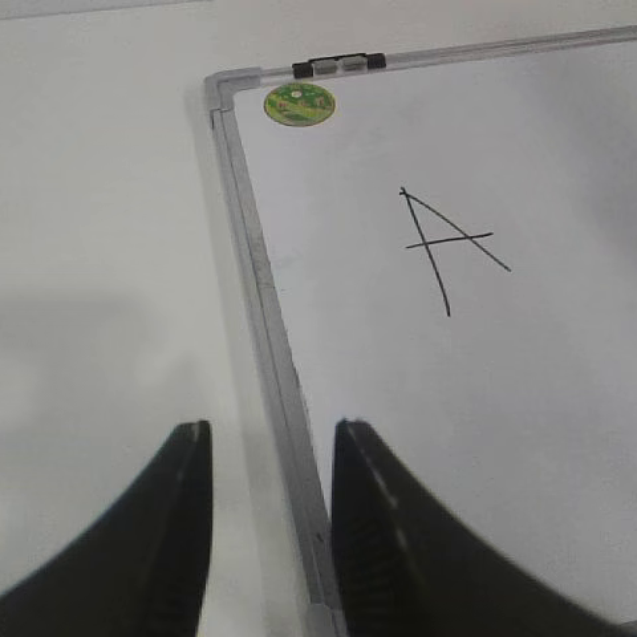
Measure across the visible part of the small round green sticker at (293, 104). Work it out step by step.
True span ≈ 5.6 cm
Edge pixels: (264, 104), (335, 104)
Span in the image = 335 - 264 = 71 px
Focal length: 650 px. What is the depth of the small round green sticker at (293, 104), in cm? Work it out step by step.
Distance = focal length × true span / span in the image = 650 × 5.6 / 71 = 51.3 cm
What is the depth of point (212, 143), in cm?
49.4
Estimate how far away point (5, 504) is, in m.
0.329
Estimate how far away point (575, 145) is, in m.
0.487
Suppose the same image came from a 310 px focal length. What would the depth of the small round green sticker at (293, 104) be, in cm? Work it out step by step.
Distance = focal length × true span / span in the image = 310 × 5.6 / 71 = 24.5 cm
